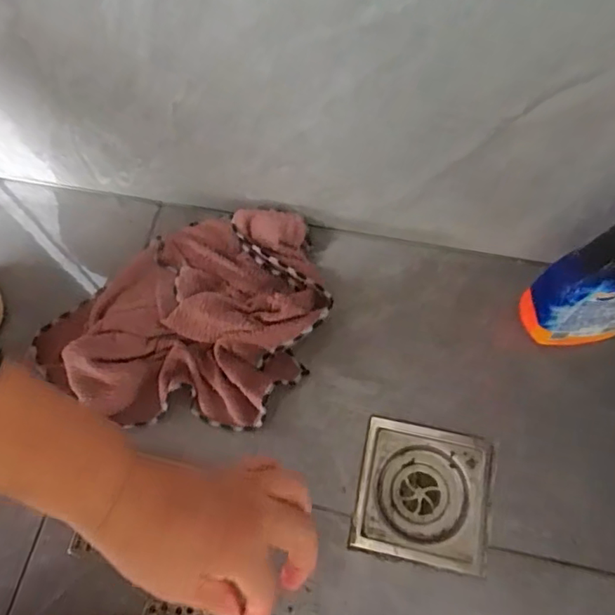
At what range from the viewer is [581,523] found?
0.391 m

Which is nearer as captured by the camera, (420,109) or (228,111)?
(420,109)

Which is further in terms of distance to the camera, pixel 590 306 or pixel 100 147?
pixel 100 147

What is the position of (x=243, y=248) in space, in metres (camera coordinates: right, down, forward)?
(-0.056, -0.052, 0.458)

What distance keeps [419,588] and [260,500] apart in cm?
16.8

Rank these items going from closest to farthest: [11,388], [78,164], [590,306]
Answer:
1. [11,388]
2. [590,306]
3. [78,164]

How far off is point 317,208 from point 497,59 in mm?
204

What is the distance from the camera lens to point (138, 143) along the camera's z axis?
0.433m

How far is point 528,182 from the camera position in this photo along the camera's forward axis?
1.243ft

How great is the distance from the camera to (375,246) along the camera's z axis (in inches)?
19.03

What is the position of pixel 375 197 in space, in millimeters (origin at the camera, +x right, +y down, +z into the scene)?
(56, -92, 434)

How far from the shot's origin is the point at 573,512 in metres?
0.394

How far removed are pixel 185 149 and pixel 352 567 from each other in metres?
0.349

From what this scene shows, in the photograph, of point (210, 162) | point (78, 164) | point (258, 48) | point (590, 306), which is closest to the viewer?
point (258, 48)

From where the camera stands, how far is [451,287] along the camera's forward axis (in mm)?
459

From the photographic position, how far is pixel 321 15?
0.953 ft

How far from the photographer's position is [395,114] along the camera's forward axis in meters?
0.348

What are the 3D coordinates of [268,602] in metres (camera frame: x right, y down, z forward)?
(-0.022, 0.166, 0.294)

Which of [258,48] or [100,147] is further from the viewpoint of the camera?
[100,147]

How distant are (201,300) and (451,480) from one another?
25.0cm

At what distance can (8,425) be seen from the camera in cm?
23.8

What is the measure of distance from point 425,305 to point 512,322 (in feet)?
0.246

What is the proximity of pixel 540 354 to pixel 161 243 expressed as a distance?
33.9 centimetres
